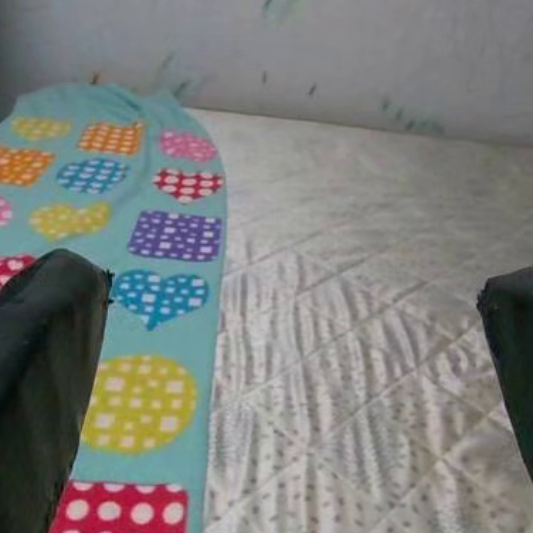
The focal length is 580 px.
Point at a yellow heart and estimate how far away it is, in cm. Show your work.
Position in the image: (58, 221)
Edge pixels: (30, 223), (108, 220)
Size in the image = sqrt((108 - 30)**2 + (223 - 220)**2) = 78 px
Real size ~ 11.3 cm
Depth = focal length * real size / size in the image = 580 * 11.3 / 78 = 84.0 cm
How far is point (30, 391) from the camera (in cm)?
6.8
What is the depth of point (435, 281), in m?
0.847
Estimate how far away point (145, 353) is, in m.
0.653
